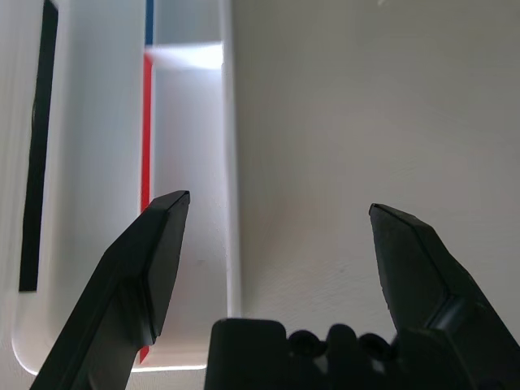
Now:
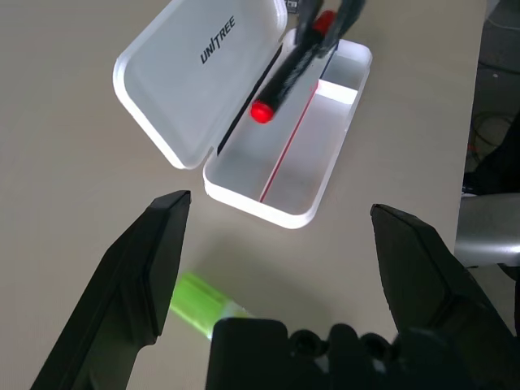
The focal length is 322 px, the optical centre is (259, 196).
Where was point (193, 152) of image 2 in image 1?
hidden
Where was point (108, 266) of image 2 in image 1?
on the gripper
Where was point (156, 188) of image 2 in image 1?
hidden
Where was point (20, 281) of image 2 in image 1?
out of view
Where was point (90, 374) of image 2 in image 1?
on the gripper
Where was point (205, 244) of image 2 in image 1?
out of view
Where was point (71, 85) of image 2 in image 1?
out of view
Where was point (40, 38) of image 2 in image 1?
out of view
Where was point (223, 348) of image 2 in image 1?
on the gripper
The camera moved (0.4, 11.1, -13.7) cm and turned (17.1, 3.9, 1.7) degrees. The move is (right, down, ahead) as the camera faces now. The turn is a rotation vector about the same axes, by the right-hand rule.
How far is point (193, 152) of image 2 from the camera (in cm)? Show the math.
Same point in image 1: hidden, so can't triangulate
Estimated depth ≈ 22.9 cm
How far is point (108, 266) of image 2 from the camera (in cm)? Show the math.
Same point in image 1: it moves with the camera, so can't triangulate
Estimated depth ≈ 7.8 cm
